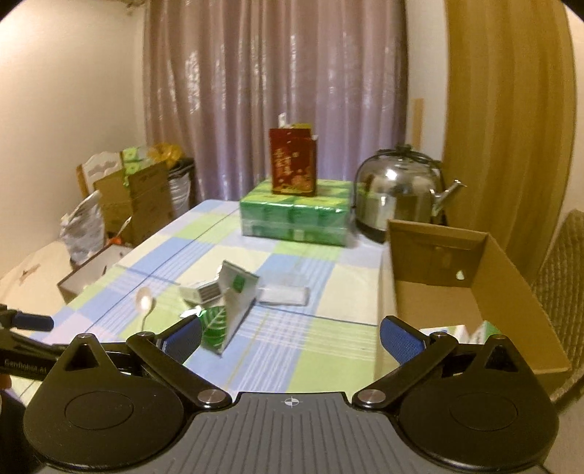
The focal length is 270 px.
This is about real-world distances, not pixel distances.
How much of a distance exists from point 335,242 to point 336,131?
107.5cm

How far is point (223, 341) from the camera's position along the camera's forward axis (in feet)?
1.243

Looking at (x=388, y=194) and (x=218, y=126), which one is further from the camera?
(x=218, y=126)

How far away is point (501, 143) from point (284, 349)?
0.786 m

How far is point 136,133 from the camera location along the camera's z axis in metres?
1.794

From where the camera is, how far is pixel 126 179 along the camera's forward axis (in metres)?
1.123

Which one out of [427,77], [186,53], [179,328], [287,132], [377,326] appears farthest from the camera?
[186,53]

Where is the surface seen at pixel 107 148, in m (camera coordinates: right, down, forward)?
(-1.332, -0.762, 1.586)

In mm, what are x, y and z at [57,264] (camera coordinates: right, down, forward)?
(-1232, 66, 1074)

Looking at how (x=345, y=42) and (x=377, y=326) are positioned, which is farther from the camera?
(x=345, y=42)

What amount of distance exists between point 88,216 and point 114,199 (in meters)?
0.170

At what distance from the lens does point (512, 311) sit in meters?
0.299

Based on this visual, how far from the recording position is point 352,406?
5.5 centimetres

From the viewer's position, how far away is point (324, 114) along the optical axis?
1.438 m

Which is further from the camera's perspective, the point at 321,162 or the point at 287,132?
the point at 321,162

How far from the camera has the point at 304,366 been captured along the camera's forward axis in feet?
1.146

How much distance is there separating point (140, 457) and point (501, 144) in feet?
2.947

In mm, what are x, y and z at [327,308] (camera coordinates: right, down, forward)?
(65, 95, 455)

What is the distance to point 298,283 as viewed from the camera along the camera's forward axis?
1.705ft

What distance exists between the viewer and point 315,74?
133.9cm

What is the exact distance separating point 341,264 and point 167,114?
5.981 feet

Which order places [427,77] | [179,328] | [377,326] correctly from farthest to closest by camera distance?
[427,77] → [377,326] → [179,328]

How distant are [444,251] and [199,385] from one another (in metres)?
0.503
